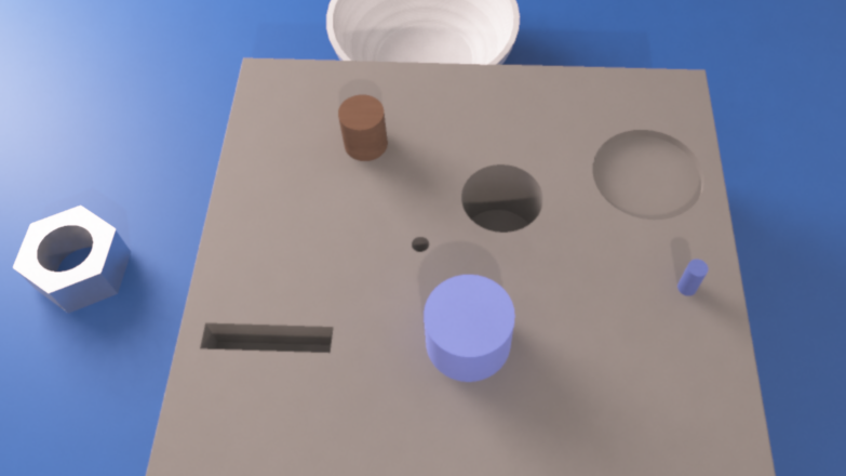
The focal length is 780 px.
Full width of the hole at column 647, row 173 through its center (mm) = 43 millimetres
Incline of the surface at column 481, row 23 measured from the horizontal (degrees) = 47 deg
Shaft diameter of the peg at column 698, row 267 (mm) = 7 millimetres
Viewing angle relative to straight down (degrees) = 31 deg
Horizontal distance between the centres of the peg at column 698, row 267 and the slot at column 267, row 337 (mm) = 148 millimetres
